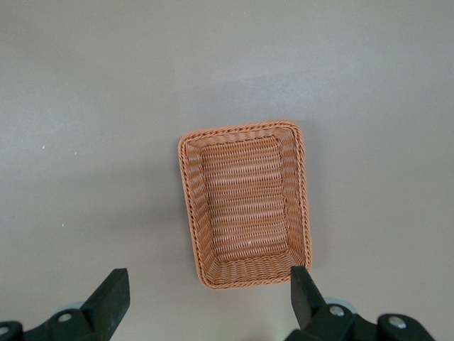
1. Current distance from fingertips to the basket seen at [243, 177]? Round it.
44 cm.
